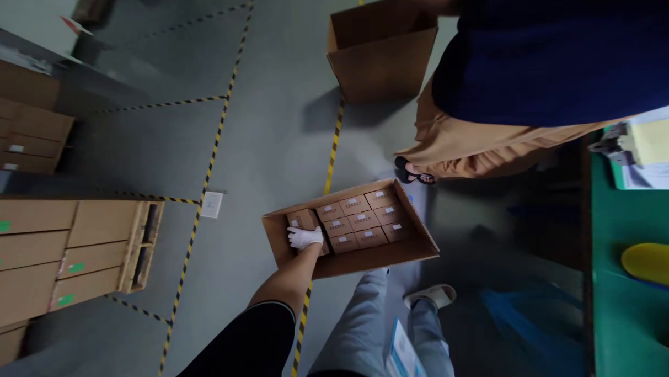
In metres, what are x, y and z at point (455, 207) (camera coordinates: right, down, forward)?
(0.737, 0.153, 1.043)

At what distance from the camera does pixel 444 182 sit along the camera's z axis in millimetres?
1066

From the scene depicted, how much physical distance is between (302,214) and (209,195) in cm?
136.0

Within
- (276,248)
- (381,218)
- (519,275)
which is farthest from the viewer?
(519,275)

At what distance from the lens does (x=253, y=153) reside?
1.48 metres

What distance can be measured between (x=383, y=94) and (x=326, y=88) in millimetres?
476

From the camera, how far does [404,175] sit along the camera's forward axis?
1.02 metres

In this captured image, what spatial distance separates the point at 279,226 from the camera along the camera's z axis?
0.66m

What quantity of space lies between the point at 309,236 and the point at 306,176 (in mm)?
752

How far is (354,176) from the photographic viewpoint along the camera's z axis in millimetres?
1245

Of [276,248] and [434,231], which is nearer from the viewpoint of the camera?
[276,248]

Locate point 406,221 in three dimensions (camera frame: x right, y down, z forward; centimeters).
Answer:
(30.3, 18.1, 71.7)

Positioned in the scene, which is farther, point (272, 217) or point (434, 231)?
point (434, 231)

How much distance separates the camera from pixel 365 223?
2.483 feet

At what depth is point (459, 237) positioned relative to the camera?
3.294ft

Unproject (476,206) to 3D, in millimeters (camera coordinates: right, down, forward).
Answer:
(845, 146, 1014)

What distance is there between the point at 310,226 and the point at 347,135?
92.0cm

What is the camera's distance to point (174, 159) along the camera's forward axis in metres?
1.89

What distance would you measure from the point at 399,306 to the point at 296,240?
3.236ft

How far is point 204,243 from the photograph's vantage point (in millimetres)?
1586

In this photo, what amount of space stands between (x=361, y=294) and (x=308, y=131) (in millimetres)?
1329

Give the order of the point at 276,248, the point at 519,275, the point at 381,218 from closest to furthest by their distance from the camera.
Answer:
the point at 276,248 < the point at 381,218 < the point at 519,275

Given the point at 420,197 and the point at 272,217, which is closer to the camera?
the point at 272,217
